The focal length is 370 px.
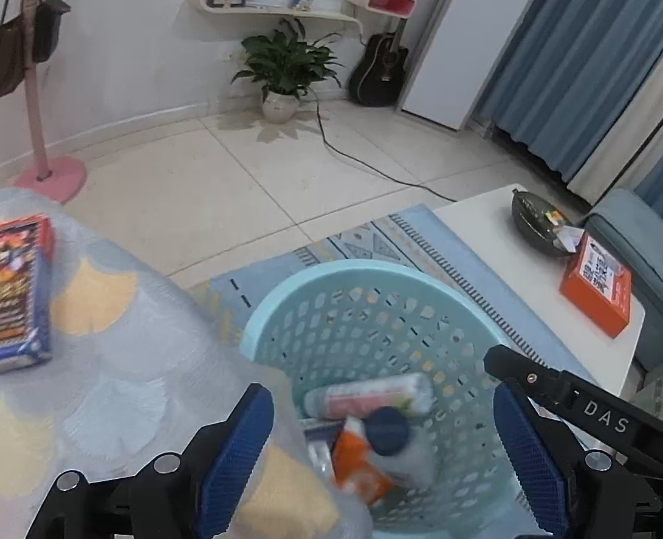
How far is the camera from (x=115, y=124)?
1.416 m

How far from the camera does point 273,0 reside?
1469 mm

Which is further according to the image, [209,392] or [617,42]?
[617,42]

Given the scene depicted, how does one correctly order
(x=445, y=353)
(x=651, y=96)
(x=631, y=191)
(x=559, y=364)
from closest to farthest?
(x=445, y=353)
(x=559, y=364)
(x=651, y=96)
(x=631, y=191)

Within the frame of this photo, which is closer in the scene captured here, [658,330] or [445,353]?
[445,353]

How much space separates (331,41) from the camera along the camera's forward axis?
1866mm

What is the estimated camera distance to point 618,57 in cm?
154.6

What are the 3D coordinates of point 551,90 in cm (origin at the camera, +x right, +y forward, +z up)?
(142.0, 198.7, 124.2)

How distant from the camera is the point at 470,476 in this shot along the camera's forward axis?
308 millimetres

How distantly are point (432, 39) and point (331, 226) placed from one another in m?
1.522

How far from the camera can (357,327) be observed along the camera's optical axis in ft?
1.376

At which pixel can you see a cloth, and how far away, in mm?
(99,407), 142 mm

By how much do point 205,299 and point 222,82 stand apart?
149.7cm

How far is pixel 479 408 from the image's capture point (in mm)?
353

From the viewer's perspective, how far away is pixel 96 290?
179 mm

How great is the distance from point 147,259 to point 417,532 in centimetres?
112.9

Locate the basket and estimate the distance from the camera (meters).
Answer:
(445, 332), 0.388 meters

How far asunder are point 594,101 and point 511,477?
2514mm

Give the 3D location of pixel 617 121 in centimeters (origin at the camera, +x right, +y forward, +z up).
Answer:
(175.0, 170.9, 98.9)
